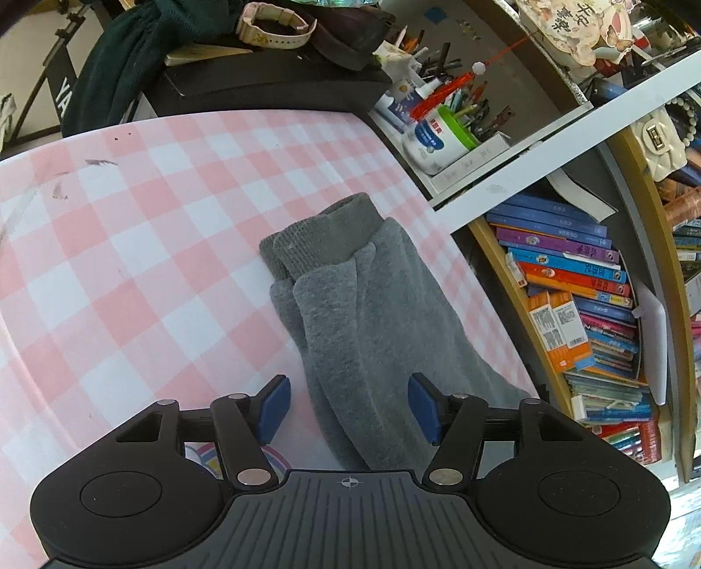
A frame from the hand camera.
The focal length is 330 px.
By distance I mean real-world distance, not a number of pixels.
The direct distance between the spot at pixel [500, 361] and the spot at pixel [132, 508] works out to 18.0 inches.
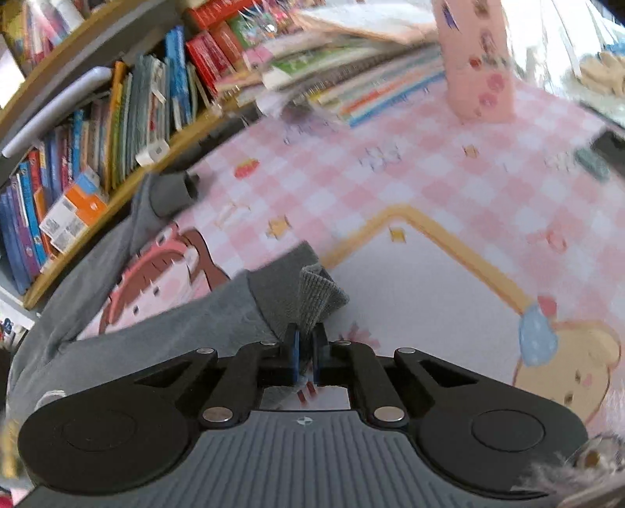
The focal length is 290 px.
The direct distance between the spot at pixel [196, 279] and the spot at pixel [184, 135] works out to 12.4 inches.
